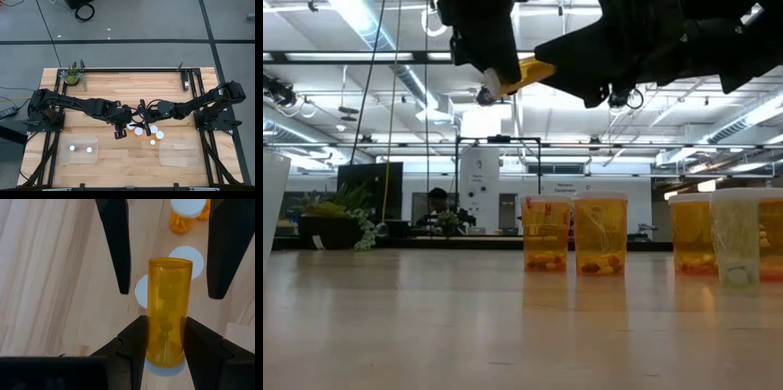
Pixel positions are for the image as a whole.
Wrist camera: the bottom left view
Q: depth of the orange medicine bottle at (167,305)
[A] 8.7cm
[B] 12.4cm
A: [A]
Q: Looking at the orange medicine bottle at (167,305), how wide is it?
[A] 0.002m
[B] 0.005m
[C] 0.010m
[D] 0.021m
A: [D]
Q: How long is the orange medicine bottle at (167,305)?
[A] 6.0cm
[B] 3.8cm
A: [A]
